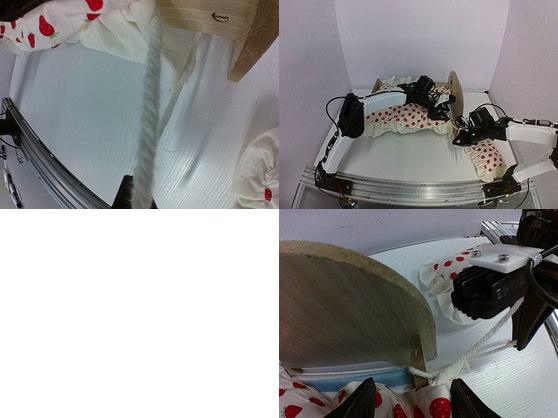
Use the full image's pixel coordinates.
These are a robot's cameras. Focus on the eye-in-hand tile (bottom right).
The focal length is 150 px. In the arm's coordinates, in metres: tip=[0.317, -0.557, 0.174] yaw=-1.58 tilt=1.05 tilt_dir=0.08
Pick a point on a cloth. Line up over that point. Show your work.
Cloth: at (427, 405)
Spot straight below the gripper: (430, 394)
Gap right in the picture: about 0.008 m (measured parallel to the ground, though from here the point appears left of the landing spot)
Gap up in the picture: about -0.012 m
Picture right, in the arm's axes = (cos(yaw), sin(yaw)) = (cos(-1.58), sin(-1.58)) = (-0.009, -1.000)
Picture up, in the arm's axes = (-sin(yaw), cos(yaw)) = (1.000, -0.009)
Move = gap right * picture right + gap up * picture up = 0.008 * (-0.009, -1.000) + (-0.012) * (1.000, -0.009) = (-0.012, -0.008) m
New position = tip + move = (0.317, -0.557) + (-0.012, -0.008) = (0.305, -0.565) m
Length of the move = sqrt((-0.012)^2 + (-0.008)^2) = 0.014 m
Lined up to begin with (within 0.02 m)? 0.014 < 0.02, so yes
